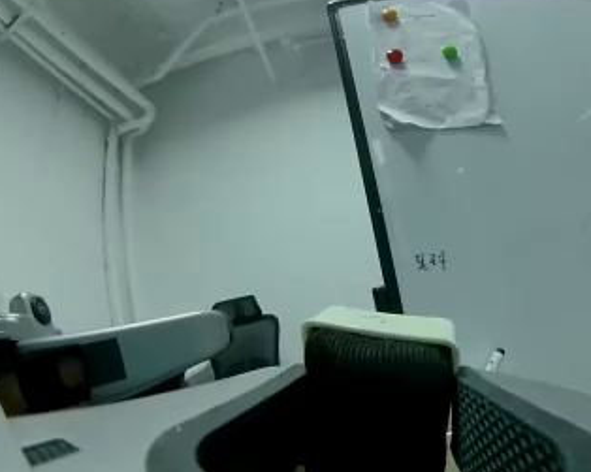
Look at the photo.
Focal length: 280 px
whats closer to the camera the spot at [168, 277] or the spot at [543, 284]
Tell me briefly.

I'd say the spot at [543, 284].

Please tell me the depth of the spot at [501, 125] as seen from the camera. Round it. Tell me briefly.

I'd estimate 0.4 m.

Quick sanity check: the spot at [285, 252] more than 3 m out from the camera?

No

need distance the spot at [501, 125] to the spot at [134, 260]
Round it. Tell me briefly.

About 2.9 m, straight-line.

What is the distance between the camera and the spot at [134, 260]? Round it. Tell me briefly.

It's 2.6 m away.

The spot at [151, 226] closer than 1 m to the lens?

No

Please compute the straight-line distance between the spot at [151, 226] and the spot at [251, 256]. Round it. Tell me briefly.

Close to 1.0 m.

